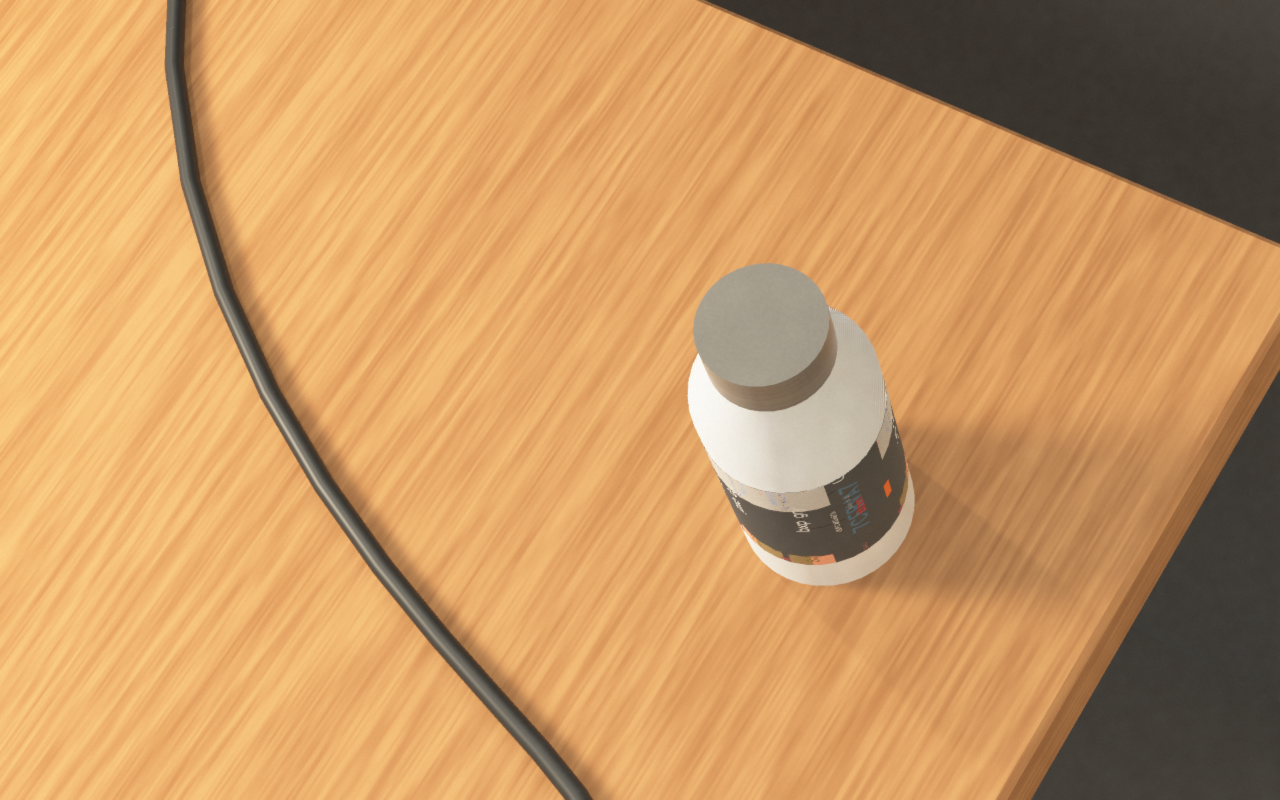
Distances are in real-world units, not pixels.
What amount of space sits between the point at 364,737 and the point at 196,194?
0.174 meters

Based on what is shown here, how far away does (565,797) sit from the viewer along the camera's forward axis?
0.580 m

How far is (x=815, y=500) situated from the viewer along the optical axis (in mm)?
544

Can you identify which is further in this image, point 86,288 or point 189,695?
point 86,288

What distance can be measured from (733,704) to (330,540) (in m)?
0.120

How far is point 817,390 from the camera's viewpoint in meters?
0.517

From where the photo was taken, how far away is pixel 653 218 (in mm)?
650

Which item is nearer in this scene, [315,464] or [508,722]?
[508,722]

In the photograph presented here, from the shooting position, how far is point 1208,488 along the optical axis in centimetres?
61.0

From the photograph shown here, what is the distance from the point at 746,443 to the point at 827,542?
0.052 metres

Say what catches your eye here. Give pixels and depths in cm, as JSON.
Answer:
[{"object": "bottle", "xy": [799, 426], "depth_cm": 52.2}]

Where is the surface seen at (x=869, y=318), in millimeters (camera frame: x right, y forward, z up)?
(61, 623, 22)

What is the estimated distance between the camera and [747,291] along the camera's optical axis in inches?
20.32

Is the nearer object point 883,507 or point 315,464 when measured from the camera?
point 883,507

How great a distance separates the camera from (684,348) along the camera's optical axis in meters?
0.631

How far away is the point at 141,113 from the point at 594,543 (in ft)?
0.672

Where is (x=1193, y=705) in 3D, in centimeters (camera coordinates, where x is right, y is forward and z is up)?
(31.6, 134.5, -17.4)

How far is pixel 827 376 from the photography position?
0.517 meters
